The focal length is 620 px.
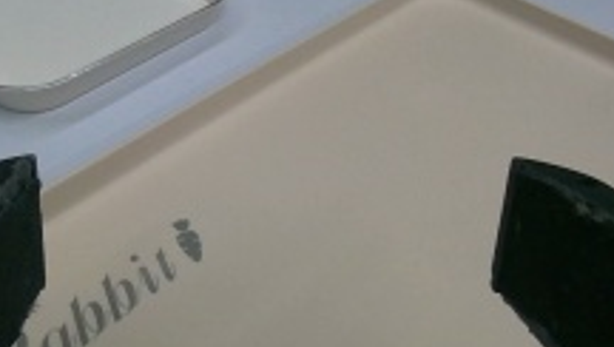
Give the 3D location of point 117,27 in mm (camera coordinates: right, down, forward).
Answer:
(-105, -81, 330)

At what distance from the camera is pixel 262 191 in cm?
25.8

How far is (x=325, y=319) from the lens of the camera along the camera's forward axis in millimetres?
221

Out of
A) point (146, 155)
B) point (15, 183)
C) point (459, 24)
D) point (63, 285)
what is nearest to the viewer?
point (15, 183)

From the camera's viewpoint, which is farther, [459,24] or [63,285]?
[459,24]

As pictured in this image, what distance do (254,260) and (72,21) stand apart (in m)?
0.187

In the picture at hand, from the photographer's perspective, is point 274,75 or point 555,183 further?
point 274,75

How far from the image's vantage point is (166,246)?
23.1cm

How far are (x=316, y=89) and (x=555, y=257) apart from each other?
0.225m

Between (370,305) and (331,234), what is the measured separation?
0.033m

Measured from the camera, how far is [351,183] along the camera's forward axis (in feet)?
0.881

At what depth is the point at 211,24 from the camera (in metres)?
0.338

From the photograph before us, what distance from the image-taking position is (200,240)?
9.29 inches

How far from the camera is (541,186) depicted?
9.4cm

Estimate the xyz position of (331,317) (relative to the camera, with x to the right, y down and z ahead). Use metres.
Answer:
(0.008, 0.050, 0.222)

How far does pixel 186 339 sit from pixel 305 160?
0.325ft

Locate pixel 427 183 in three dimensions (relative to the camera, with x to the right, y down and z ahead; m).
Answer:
(0.050, 0.004, 0.275)

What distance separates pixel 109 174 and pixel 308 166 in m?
0.085

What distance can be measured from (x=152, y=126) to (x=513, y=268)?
18.7cm

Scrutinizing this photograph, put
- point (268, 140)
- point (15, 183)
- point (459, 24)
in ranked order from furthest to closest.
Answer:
point (459, 24) → point (268, 140) → point (15, 183)

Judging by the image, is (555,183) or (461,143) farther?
(461,143)

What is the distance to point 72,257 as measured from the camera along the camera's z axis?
0.725ft

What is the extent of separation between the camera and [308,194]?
261 mm
